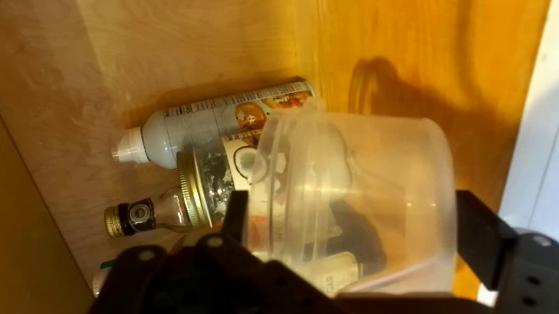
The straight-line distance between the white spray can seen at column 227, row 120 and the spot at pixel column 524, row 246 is 269 mm.
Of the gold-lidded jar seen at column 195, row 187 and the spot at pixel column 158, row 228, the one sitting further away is the spot at pixel column 158, row 228.
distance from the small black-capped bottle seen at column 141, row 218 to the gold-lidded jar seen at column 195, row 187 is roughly 99 mm
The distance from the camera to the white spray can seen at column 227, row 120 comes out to 349 mm.
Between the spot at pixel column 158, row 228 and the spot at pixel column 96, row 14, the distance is 202 mm.
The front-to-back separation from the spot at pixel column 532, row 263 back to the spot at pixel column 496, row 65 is 53 mm.
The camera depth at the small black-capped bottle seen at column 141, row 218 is 364 mm.
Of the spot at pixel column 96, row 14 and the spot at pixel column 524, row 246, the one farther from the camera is the spot at pixel column 96, row 14.
